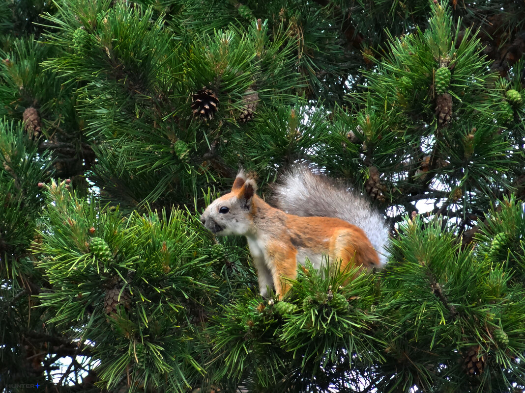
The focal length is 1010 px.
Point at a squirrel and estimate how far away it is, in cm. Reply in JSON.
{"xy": [300, 226], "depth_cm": 119.6}
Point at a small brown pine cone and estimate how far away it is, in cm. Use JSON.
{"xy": [31, 122], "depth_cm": 128.3}
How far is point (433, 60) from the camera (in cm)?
108.7
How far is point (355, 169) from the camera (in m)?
1.204
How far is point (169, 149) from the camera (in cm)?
112.1
